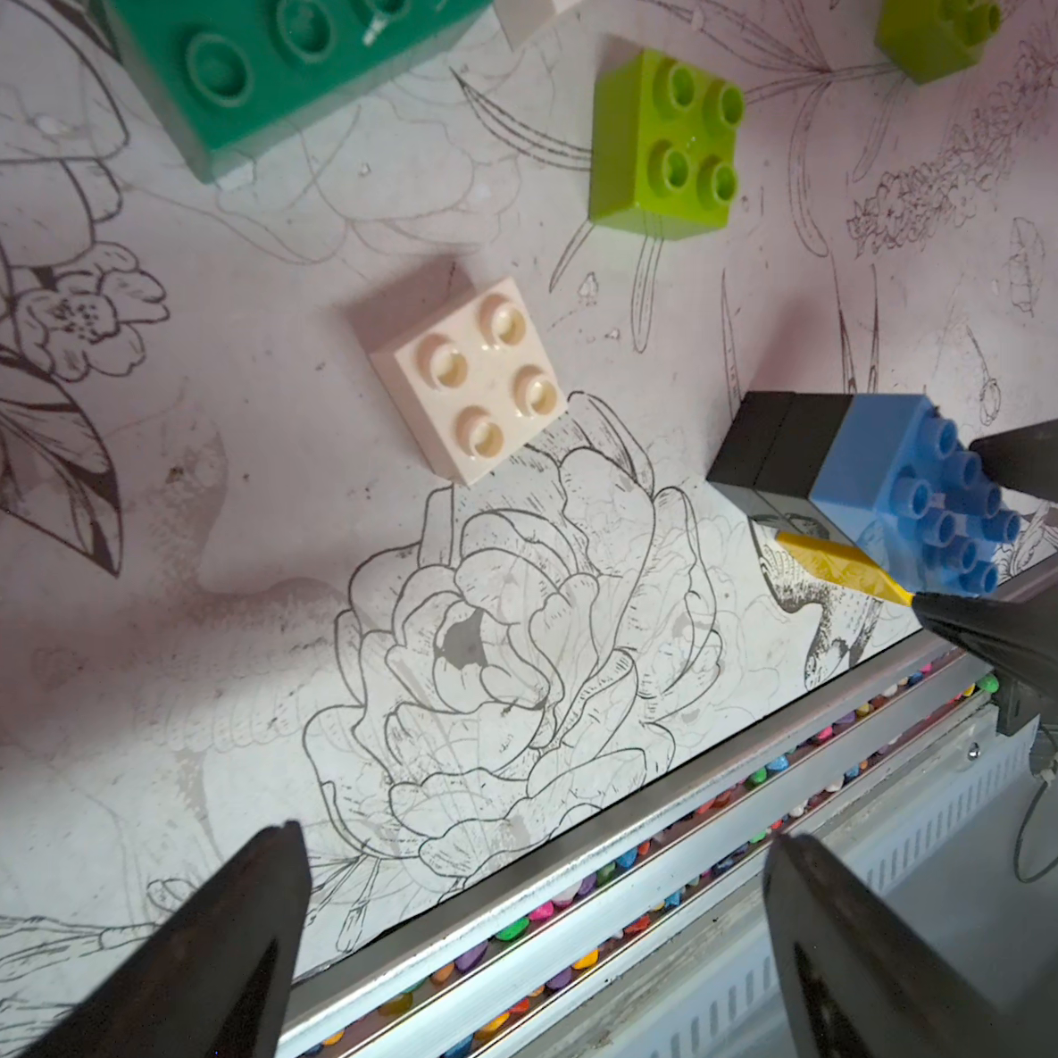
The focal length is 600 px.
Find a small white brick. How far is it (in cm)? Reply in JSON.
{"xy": [465, 373], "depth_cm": 12.4}
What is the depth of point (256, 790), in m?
0.141
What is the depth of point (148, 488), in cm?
11.9
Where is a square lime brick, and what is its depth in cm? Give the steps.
Position in the image: (668, 113)
Opposite edges: (593, 137), (734, 150)
Size in pixels = √((734 − 593)² + (150 − 137)²) = 142 px
True size ≈ 3.6 cm
Depth = focal length × true size / size in pixels = 600 × 3.6 / 142 = 15.2 cm
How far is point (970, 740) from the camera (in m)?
0.336
